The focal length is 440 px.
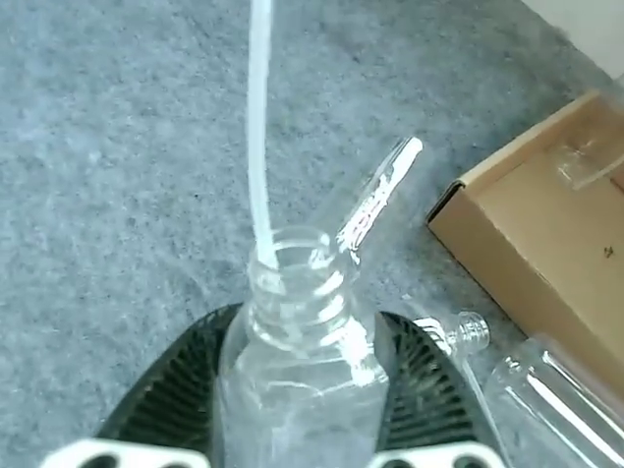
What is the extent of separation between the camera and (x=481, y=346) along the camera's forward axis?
0.225 m

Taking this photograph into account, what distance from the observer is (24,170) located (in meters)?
0.222

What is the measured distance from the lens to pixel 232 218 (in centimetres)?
23.3

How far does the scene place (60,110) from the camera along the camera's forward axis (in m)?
0.243

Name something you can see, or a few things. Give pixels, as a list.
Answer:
- clear bottle (298, 389)

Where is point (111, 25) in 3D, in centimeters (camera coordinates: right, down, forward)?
(-12.6, -13.1, 28.1)

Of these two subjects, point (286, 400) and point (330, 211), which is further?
point (330, 211)

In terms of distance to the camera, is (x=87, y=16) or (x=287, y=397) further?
(x=87, y=16)

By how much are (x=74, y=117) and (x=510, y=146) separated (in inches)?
9.37

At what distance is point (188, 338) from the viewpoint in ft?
0.346

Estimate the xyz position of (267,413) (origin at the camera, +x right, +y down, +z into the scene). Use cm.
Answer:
(-1.0, 4.2, 10.4)

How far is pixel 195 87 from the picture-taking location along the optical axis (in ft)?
0.887

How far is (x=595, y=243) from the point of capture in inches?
10.81

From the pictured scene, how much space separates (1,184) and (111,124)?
61mm

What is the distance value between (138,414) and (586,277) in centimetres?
26.4

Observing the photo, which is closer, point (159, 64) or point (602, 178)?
point (159, 64)

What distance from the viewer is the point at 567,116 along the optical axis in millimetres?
273

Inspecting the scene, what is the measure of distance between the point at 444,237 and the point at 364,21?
188 mm
